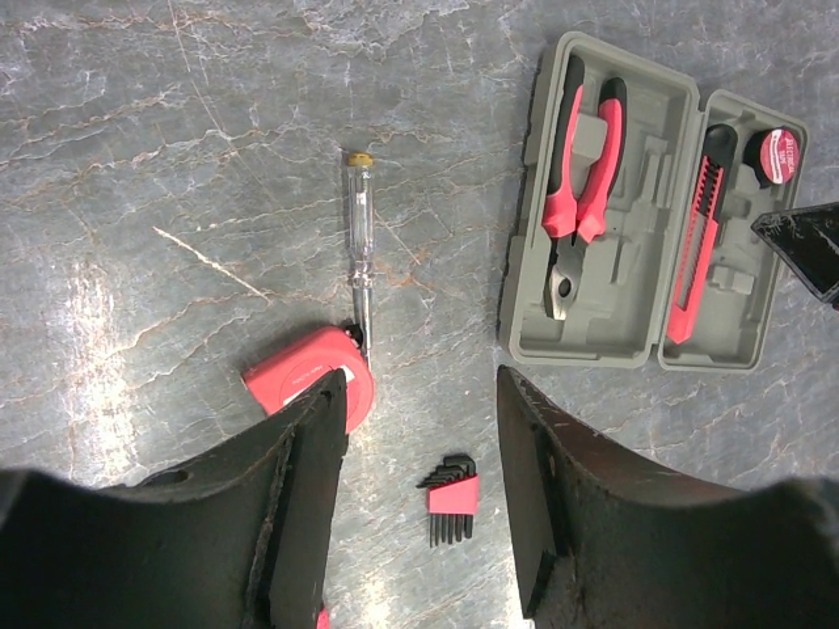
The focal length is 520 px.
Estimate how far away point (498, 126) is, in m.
0.317
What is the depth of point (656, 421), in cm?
42.0
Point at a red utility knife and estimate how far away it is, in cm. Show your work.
Location: (721, 138)
Opposite edges: (676, 343), (724, 125)
Apparent size = sqrt((724 - 676)**2 + (343 - 125)**2) = 223 px
Physical size ~ 16.0 cm
Distance = focal length * physical size / apparent size = 520 * 16.0 / 223 = 37.3 cm
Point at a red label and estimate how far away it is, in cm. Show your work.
Location: (779, 151)
Opposite edges: (780, 129), (780, 184)
Apparent size = 184 - 129 = 55 px
Physical size ~ 4.2 cm
Distance = focal length * physical size / apparent size = 520 * 4.2 / 55 = 39.7 cm
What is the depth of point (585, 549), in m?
0.066
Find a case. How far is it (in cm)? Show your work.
Location: (616, 324)
Opposite edges: (629, 367), (678, 72)
Apparent size = sqrt((678 - 629)**2 + (367 - 72)**2) = 299 px
Physical size ~ 20.0 cm
Distance = focal length * physical size / apparent size = 520 * 20.0 / 299 = 34.8 cm
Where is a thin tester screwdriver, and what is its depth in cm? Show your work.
Location: (359, 163)
Opposite edges: (360, 153), (360, 325)
Apparent size = 325 - 153 = 172 px
Physical size ~ 9.6 cm
Distance = focal length * physical size / apparent size = 520 * 9.6 / 172 = 29.0 cm
